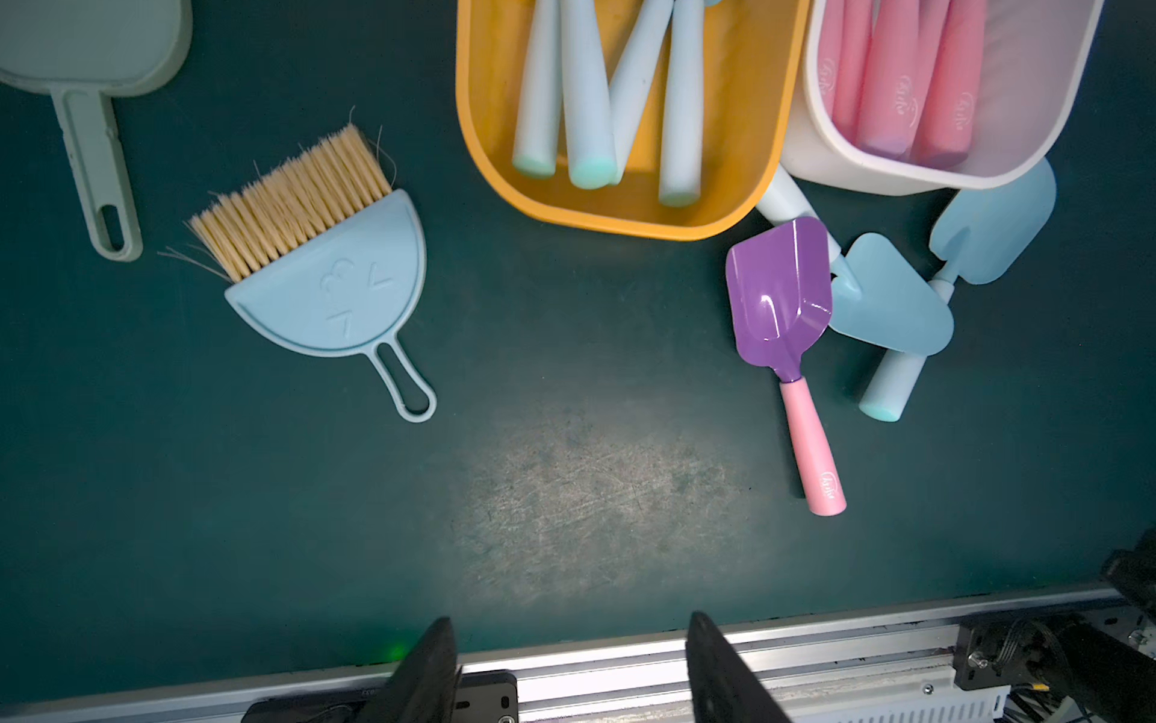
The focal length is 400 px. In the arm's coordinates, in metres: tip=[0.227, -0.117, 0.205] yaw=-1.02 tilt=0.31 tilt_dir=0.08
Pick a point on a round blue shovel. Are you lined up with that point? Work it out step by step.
Round blue shovel: at (994, 231)
Spot straight below the gripper: (533, 400)
Offset right in the picture: about 0.336 m
Offset up in the picture: about 0.110 m
Picture right, in the arm's axes = (cos(yaw), sin(yaw)) = (cos(-1.02), sin(-1.02)) = (0.523, -0.852)
Picture up, in the arm's axes = (-sin(yaw), cos(yaw)) = (0.852, 0.523)
Move = offset right * picture right + offset up * picture up = 0.336 * (0.523, -0.852) + 0.110 * (0.852, 0.523) = (0.269, -0.229) m
Target = tip + move = (0.227, -0.117) + (0.269, -0.229) = (0.496, -0.346) m
Length of the move = sqrt(0.269^2 + (-0.229)^2) = 0.353 m
Lined up (within 0.02 m)? 0.353 >= 0.02, so no
